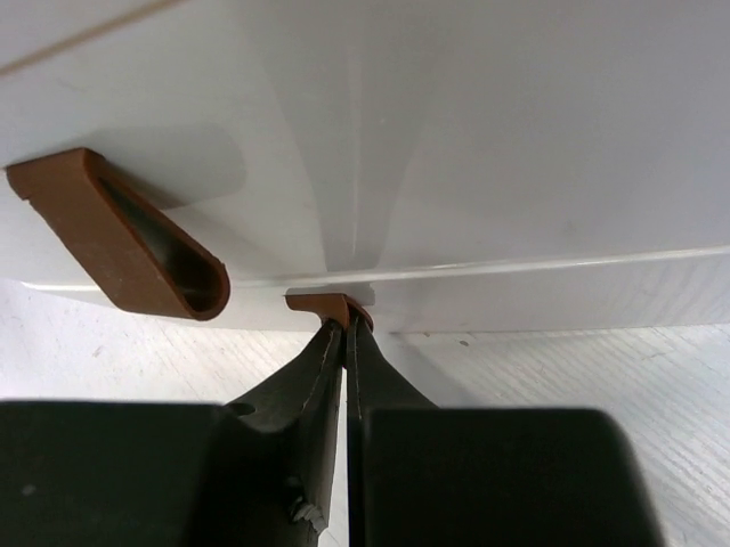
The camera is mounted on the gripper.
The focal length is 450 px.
Input: What's the difference between how far point column 40, row 376 is and how far point column 391, row 207 is from the camera, in inches? Round it. Return JSON.
Output: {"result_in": 7}
Input: What's the depth to point column 525, row 67, in inches? Round it. Return JSON.
Output: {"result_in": 2}
Input: Estimate how far from the lens point column 232, row 67 is. [inches] Round it. Return JSON.
Output: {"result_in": 2}
Input: What's the distance from my viewpoint to point column 436, row 351, in inches? Round it. Return JSON.
Output: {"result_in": 7}
Input: What depth would a depth sensor at the camera report for point column 157, row 215, in inches? Round it. Return JSON.
Output: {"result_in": 3}
Input: What's the straight distance from point column 391, row 207 over to point column 436, row 351, in inches? Round it. Return JSON.
Output: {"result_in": 4}
Input: Camera-to-point column 67, row 366 range, in inches? Round it. Return JSON.
Output: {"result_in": 10}
